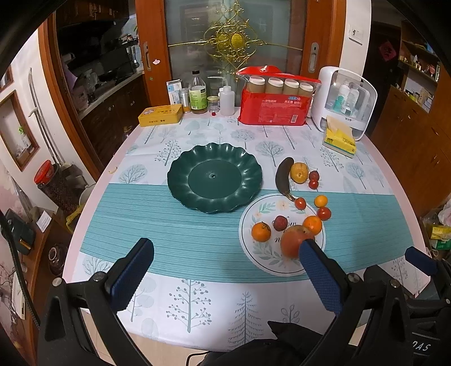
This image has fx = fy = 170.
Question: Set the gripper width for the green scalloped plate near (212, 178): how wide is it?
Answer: The true width of the green scalloped plate near (212, 178) is 24.0 cm.

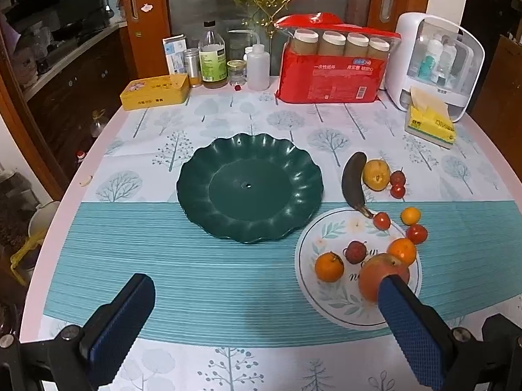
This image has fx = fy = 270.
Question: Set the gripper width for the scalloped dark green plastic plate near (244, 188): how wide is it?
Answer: The true width of the scalloped dark green plastic plate near (244, 188) is 24.0 cm.

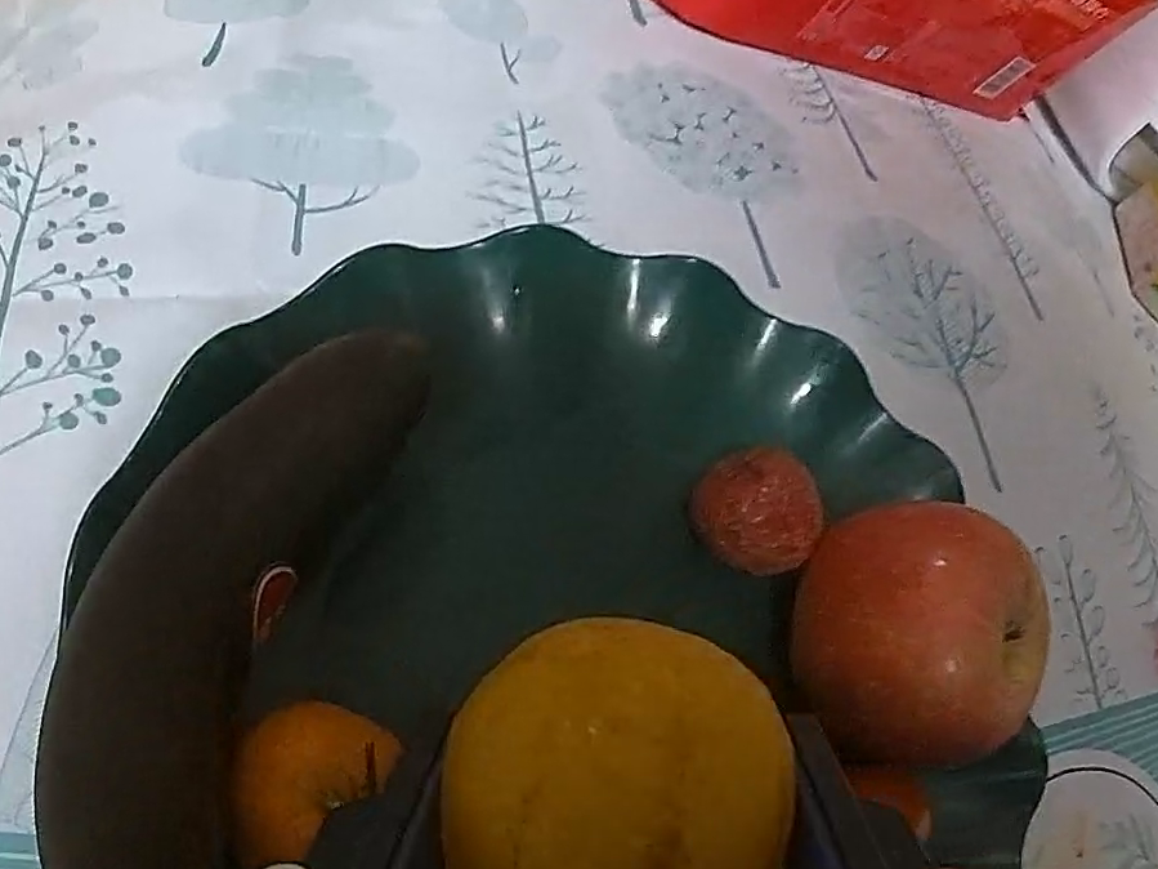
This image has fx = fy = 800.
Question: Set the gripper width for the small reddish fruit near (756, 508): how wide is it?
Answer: The true width of the small reddish fruit near (756, 508) is 3.2 cm.

